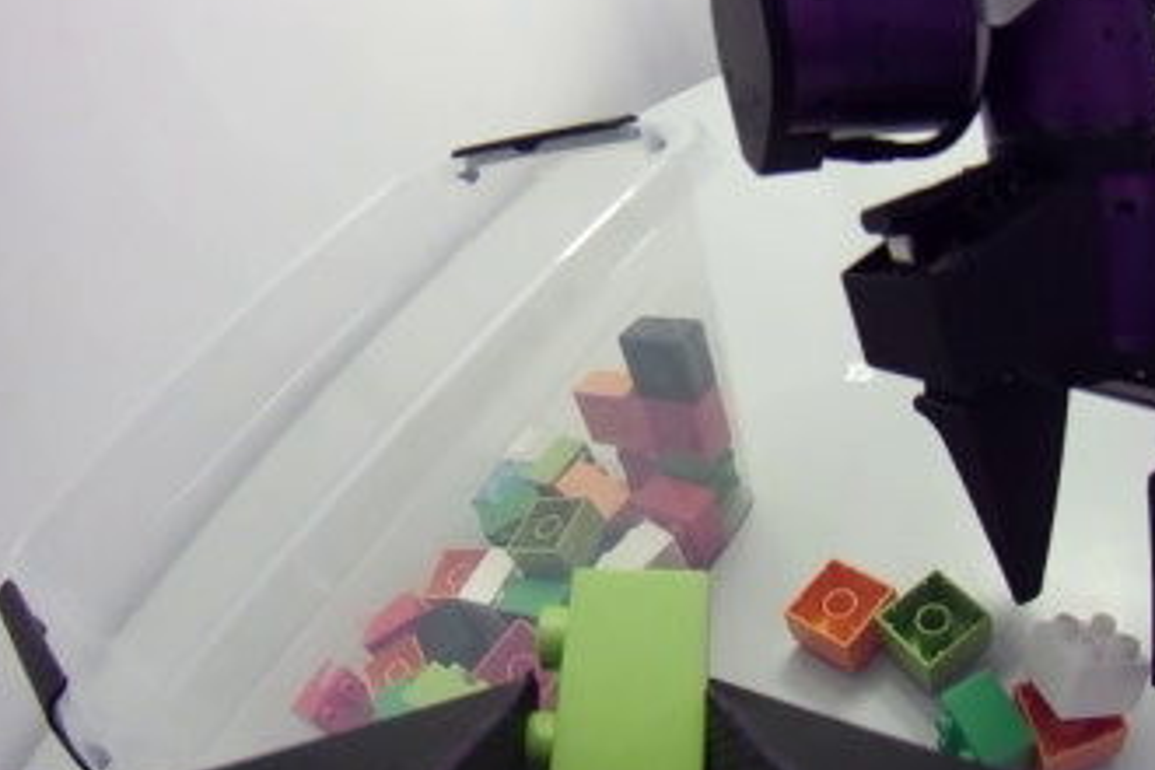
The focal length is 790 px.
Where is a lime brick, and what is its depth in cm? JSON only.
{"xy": [642, 694], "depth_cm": 9.9}
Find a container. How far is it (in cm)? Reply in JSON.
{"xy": [281, 474], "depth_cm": 33.8}
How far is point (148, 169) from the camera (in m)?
0.507
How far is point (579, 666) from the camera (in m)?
0.101
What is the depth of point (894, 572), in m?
0.315
